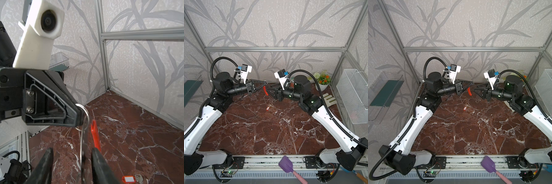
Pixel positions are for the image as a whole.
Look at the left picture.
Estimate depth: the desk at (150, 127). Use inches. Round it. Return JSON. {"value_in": 23}
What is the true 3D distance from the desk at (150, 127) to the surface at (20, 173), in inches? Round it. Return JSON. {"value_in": 25}
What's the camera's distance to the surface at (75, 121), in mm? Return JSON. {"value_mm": 91}
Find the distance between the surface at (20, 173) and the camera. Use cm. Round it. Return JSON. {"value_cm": 39}
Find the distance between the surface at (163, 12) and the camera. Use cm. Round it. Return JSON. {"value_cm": 46}
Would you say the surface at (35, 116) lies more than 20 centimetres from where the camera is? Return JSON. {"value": false}
